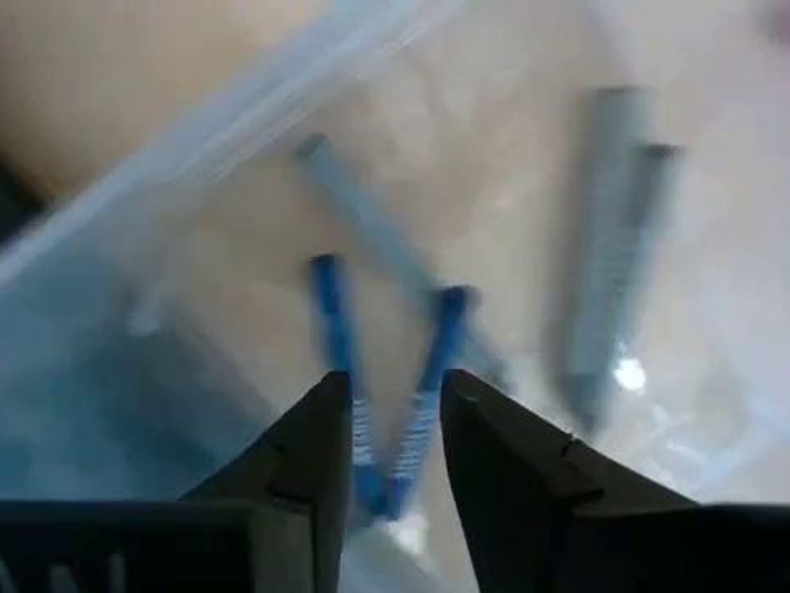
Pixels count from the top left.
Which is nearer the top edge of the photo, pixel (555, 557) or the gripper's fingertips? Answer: The gripper's fingertips are nearer the top of the photo than pixel (555, 557).
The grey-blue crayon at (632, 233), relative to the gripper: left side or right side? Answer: For the grey-blue crayon at (632, 233), it's right.
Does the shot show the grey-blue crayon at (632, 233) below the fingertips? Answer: No.
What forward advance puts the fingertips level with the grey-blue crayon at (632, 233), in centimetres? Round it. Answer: About 5 centimetres, forward only.
